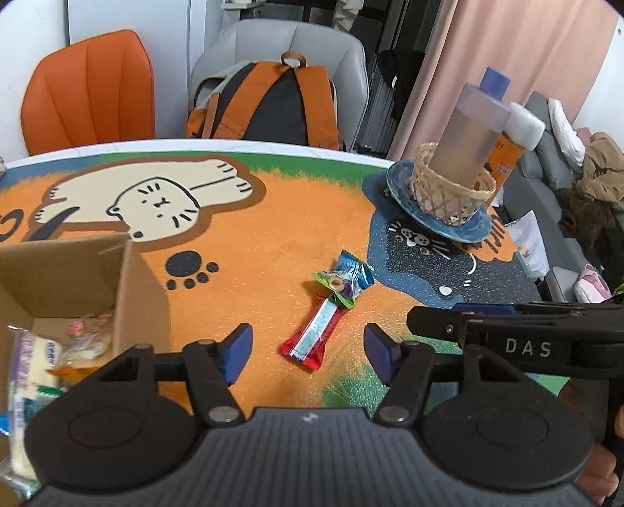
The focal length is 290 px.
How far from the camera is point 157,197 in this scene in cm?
31.4

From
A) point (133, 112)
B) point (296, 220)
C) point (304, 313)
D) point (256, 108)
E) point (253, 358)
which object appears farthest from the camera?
point (133, 112)

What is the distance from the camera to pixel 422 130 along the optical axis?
4.750 feet

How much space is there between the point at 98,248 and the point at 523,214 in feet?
6.435

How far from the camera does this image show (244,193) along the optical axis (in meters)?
0.340

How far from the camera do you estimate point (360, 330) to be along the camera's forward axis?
0.832 ft

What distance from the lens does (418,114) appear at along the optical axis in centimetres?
138.1

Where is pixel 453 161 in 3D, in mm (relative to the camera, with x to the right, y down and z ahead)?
(166, -113, 290)

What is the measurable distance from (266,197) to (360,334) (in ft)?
0.639

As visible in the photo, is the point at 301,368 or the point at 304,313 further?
the point at 304,313

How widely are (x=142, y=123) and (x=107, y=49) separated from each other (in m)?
0.311

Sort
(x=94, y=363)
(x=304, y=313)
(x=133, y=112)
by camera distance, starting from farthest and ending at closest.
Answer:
(x=133, y=112), (x=304, y=313), (x=94, y=363)

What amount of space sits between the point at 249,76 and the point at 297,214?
47.1cm

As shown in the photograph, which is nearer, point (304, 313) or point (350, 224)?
point (304, 313)

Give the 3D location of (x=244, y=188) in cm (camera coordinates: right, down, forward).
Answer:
(-8.0, -8.9, 34.7)

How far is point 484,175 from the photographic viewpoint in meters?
0.332

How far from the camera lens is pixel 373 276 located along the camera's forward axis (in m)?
0.294

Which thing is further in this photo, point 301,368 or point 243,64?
point 243,64

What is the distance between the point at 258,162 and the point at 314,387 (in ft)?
0.988

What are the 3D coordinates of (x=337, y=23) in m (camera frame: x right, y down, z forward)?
(0.233, -1.982, 1.824)

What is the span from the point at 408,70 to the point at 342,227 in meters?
1.510

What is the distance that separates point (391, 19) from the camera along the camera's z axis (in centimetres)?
209.9

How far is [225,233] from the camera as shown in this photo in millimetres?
297
